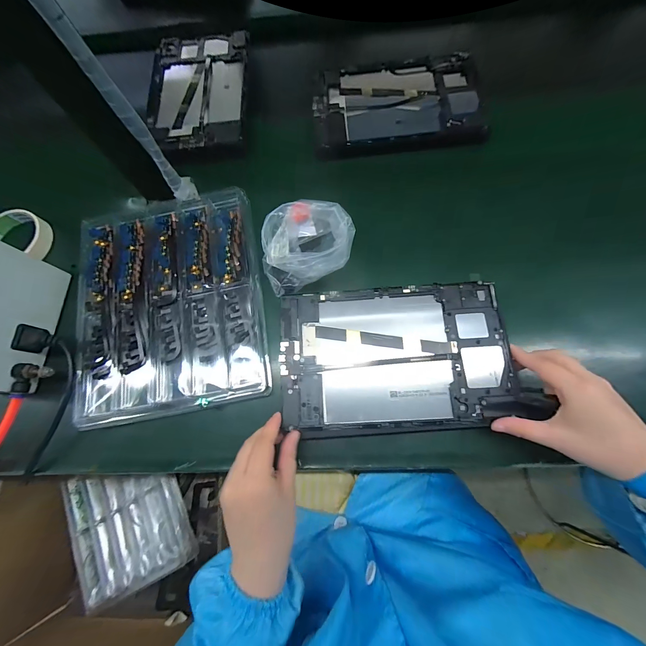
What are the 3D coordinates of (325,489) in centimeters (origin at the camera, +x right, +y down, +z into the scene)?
(0.3, 23.8, 41.5)

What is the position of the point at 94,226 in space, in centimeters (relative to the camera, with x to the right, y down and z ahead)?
(-30.5, -12.8, 38.7)

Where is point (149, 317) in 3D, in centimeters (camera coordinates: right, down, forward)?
(-21.0, -0.6, 35.1)

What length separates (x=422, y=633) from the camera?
8.68 inches

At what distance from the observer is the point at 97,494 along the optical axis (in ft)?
1.859

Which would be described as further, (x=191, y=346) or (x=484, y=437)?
(x=191, y=346)

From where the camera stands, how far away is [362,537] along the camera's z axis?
0.335 metres

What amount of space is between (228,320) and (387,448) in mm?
238

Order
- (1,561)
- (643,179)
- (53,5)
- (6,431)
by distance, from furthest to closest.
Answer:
(1,561) → (643,179) → (6,431) → (53,5)

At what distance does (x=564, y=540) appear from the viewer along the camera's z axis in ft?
2.701

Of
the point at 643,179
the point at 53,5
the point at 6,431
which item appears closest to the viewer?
the point at 53,5

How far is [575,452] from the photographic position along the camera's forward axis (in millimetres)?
249

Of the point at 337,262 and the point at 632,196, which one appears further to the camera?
the point at 632,196

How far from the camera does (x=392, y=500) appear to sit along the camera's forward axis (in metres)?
0.403

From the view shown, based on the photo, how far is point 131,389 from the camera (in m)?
0.334

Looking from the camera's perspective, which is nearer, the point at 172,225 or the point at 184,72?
the point at 172,225

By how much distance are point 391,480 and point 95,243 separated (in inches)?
20.65

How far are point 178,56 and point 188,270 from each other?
392 mm

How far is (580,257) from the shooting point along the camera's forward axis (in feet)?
1.537

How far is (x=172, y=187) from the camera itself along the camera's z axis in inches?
14.99

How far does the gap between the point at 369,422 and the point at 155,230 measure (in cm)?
36.1

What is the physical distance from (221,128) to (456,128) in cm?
33.2

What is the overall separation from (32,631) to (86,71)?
86.6 cm
